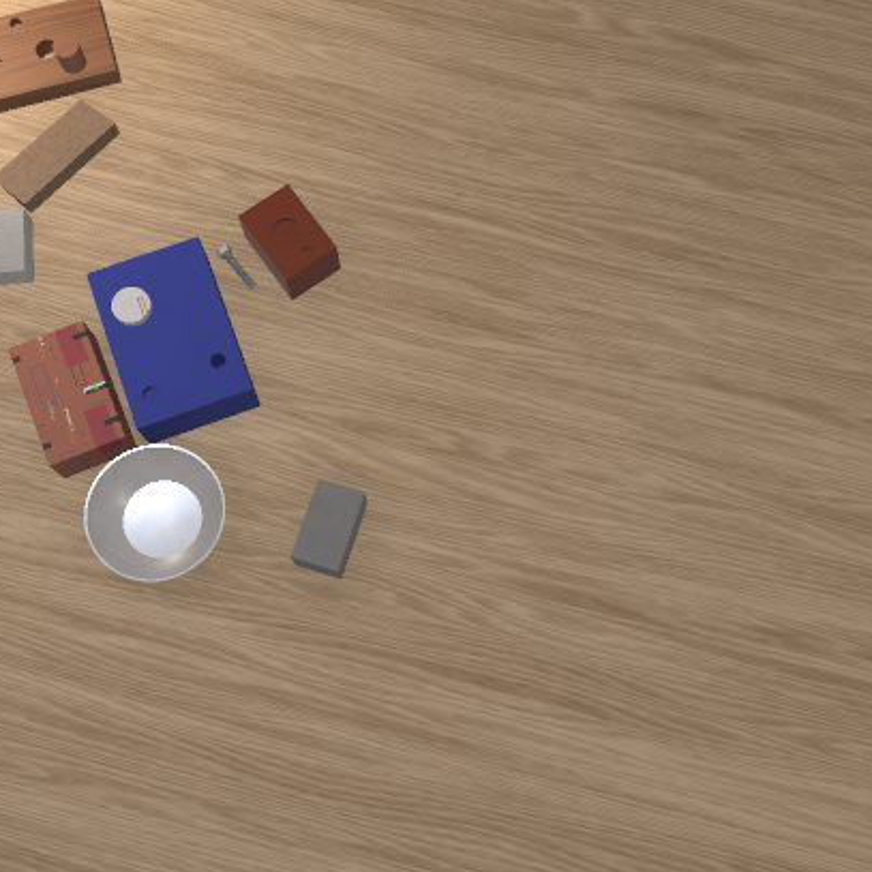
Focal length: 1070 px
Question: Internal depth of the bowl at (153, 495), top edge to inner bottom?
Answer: 2.7 cm.

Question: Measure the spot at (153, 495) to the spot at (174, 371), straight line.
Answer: 11.0 cm.

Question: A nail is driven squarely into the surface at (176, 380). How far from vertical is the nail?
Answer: 0 deg.

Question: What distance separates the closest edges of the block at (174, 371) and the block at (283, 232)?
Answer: 4.0 cm.

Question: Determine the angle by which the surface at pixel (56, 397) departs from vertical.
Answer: 90 deg.

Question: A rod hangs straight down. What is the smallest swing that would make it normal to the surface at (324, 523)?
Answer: 0 deg.

